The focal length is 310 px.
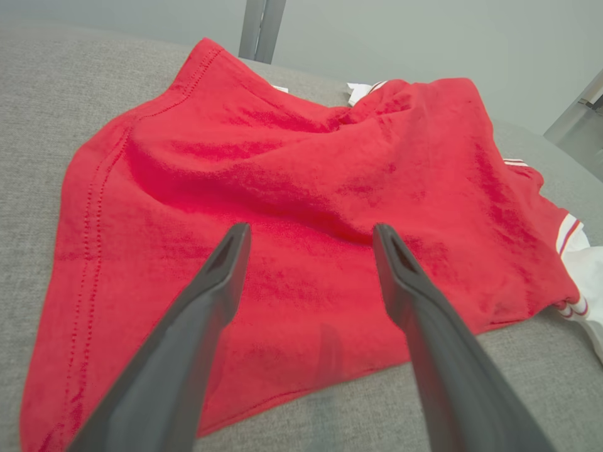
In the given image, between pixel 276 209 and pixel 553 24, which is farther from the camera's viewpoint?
pixel 553 24

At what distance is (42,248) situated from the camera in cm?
13.3

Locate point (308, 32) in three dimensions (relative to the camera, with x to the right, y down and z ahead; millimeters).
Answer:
(14, -412, 633)

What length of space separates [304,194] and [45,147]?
0.489 ft

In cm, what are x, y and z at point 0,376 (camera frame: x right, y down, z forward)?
(-10.6, 5.3, 10.3)

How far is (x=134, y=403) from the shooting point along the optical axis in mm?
55

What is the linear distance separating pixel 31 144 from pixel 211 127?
104 mm

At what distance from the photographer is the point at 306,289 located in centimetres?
15.5

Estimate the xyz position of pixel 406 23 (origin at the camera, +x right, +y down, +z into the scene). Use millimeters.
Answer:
(232, -450, 654)

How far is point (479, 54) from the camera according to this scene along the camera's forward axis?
2.445 feet

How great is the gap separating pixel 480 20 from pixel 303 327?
2.825ft

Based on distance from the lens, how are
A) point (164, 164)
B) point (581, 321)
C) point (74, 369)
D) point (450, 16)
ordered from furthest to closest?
1. point (450, 16)
2. point (581, 321)
3. point (164, 164)
4. point (74, 369)

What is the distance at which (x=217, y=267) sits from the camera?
3.36 inches

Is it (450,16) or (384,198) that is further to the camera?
(450,16)

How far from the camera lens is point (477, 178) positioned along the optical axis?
253mm

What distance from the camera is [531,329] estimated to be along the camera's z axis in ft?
0.65

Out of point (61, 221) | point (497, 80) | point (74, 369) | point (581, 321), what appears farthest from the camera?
point (497, 80)

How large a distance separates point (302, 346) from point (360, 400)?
3.7cm

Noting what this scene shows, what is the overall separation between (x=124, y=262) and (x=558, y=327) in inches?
10.71

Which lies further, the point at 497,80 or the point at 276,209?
the point at 497,80

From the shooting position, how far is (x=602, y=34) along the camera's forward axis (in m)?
0.77

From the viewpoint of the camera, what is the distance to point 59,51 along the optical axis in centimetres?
23.9

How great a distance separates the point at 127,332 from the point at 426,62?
0.85m
